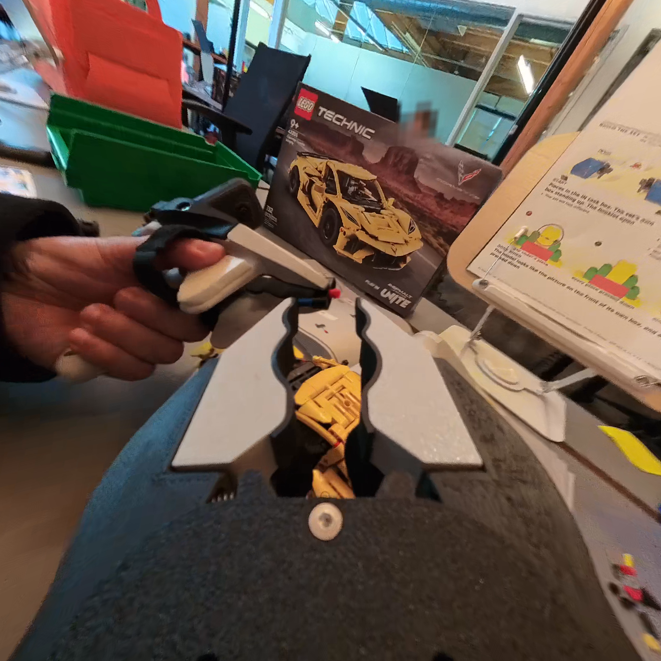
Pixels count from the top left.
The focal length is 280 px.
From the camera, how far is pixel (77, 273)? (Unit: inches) 6.3in
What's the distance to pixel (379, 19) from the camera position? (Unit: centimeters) 383.9cm
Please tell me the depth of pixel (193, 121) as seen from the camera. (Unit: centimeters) 313.5cm
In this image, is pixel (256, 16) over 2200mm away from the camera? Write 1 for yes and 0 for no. 1
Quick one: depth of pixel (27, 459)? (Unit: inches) 6.8in
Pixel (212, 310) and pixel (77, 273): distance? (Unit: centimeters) 7.5cm
